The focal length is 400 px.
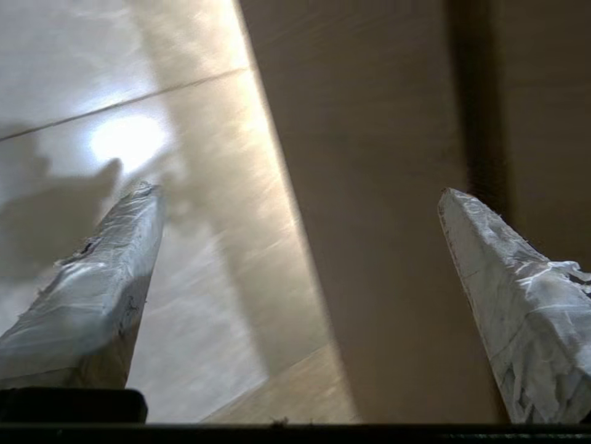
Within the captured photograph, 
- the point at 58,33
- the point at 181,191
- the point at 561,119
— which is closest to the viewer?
the point at 561,119

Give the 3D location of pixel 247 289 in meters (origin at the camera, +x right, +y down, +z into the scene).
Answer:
(-0.084, 0.116, 0.681)

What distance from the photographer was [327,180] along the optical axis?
1.309ft

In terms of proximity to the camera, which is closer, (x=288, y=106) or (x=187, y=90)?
(x=288, y=106)

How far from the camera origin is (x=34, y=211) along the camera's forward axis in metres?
0.505

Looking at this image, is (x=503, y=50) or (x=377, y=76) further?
(x=377, y=76)

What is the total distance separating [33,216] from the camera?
0.505m

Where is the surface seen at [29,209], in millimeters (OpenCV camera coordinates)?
(-352, -16, 501)

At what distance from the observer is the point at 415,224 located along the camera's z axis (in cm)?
31.9

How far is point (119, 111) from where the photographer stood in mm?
537

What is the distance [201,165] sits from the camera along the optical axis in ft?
1.989

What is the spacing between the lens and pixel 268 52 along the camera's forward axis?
395mm

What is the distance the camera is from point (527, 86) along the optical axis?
0.202 m

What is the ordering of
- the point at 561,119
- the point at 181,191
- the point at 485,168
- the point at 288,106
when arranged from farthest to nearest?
the point at 181,191 → the point at 288,106 → the point at 485,168 → the point at 561,119

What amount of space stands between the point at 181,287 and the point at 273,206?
202 millimetres

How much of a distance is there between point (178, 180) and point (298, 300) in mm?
313

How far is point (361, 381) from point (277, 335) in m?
0.248

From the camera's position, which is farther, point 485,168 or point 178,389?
point 178,389

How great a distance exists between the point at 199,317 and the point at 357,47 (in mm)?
496

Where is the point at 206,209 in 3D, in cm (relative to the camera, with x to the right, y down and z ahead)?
(-14.2, -1.9, 62.2)

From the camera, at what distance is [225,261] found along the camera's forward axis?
2.140ft

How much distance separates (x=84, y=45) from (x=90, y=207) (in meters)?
0.214

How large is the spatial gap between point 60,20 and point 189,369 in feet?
1.787
